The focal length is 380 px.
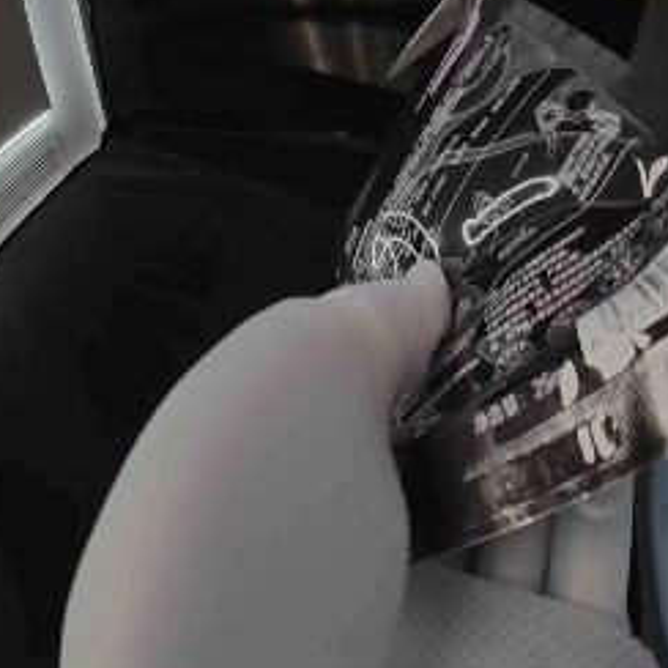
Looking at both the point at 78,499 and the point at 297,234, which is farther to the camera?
the point at 297,234

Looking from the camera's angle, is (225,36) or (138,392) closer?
(138,392)

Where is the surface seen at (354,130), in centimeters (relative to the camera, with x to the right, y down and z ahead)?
(6.2, -50.5, 109.8)

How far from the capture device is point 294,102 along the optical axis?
108.0 centimetres

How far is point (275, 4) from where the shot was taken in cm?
89.5

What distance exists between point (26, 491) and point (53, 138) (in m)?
1.042

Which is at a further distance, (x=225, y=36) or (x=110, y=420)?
(x=225, y=36)

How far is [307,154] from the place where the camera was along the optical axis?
3.696 ft

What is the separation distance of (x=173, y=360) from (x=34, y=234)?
764mm

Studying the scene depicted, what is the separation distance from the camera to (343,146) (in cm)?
113.2

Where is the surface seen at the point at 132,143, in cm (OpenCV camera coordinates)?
(-77.0, -59.9, 126.4)

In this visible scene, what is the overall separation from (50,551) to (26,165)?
3.522 ft

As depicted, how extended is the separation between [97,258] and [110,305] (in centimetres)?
18.3

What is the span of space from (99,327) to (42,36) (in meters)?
0.853

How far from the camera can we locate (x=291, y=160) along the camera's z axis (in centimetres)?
111.9

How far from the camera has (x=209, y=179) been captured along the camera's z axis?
3.665ft

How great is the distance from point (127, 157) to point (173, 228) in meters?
0.484

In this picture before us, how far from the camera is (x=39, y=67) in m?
0.903

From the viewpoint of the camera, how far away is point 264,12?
913mm

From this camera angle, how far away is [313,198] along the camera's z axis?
1057mm

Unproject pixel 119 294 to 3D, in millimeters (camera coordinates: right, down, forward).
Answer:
(-537, -87, 848)
